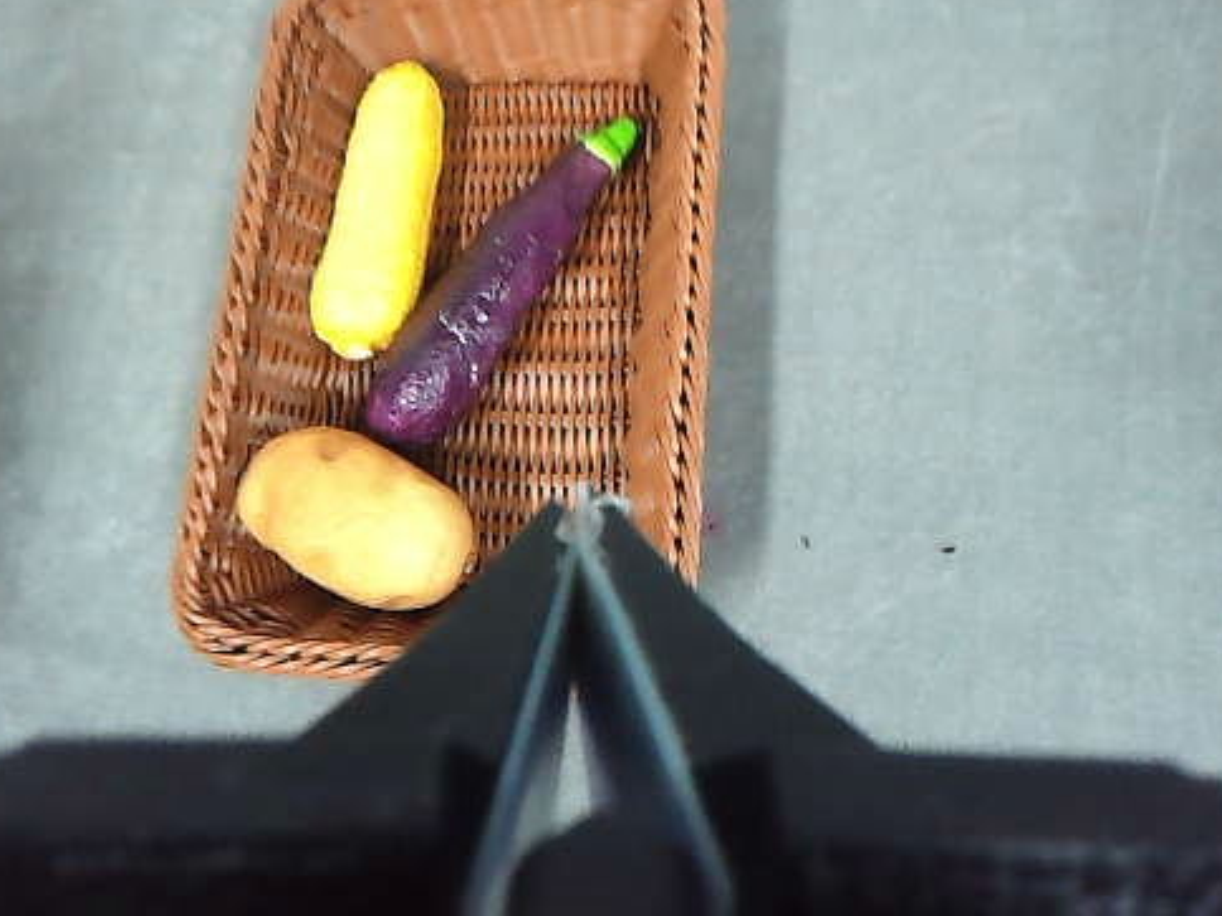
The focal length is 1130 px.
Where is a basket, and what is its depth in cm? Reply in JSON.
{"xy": [677, 210], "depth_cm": 43.2}
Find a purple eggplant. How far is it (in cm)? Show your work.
Position in the image: (491, 293)
Opposite edges: (390, 443), (586, 134)
Size in the image = √((586 - 390)² + (443 - 134)²) = 366 px
Real size ≈ 14.7 cm
Distance from the camera = focal length × real size / size in the image = 1130 × 14.7 / 366 = 45.4 cm
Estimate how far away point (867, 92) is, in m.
0.497
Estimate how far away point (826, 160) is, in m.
0.490
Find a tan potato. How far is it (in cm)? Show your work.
Position in the image: (357, 513)
Opposite edges: (318, 586), (394, 455)
Size in the image = √((394 - 318)² + (586 - 455)²) = 151 px
Real size ≈ 5.3 cm
Distance from the camera = focal length × real size / size in the image = 1130 × 5.3 / 151 = 39.7 cm
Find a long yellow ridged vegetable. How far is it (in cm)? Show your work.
Position in the image: (382, 205)
Opposite edges: (347, 359), (422, 66)
Size in the image = √((422 - 347)² + (359 - 66)²) = 302 px
Real size ≈ 13.0 cm
Distance from the camera = focal length × real size / size in the image = 1130 × 13.0 / 302 = 48.6 cm
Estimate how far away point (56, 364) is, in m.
0.527
